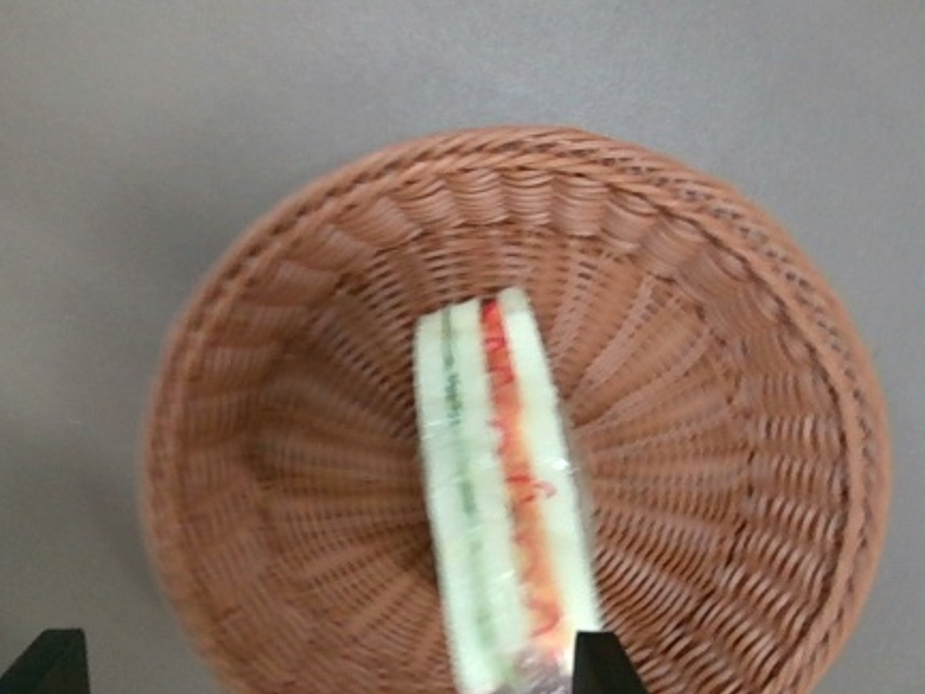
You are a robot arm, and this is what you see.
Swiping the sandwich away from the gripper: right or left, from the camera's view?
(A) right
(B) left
(A) right
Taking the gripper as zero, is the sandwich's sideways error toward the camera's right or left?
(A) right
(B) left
(A) right
